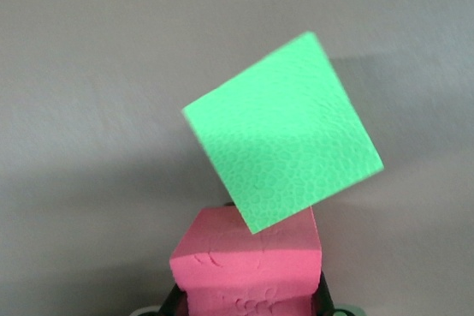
How wide should I open the fingers to get around the green block @ (281,132)? (Unit: centimeters) Number only.
5.8
What's the distance to the pink block @ (250,284) from the camera position? (Unit: centimeters) Number only.
13.4
What distance is the green block @ (281,132) from the camera at? (Unit: centimeters) Number only.
12.8
